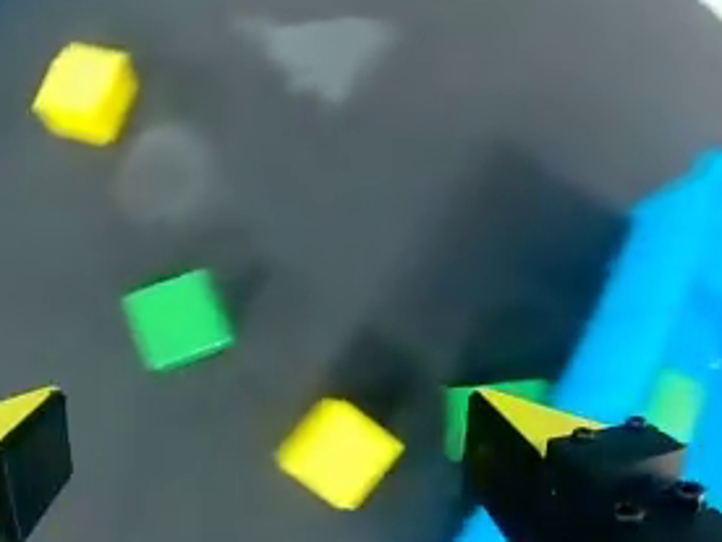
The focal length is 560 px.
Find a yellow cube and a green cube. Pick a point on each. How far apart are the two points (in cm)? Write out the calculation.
Yellow cube: at (336, 451), depth ≈ 17.6 cm
Green cube: at (179, 325), depth ≈ 19.1 cm
Gap across the image ≈ 6.9 cm
Depth gap = 19.1 − 17.6 = 1.5 cm
Total distance = √(gap across the image² + depth gap²) = √(6.9² + 1.5²) = 7.1 cm
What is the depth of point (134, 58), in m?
0.259
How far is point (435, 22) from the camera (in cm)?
27.4
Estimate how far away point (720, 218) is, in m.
0.198
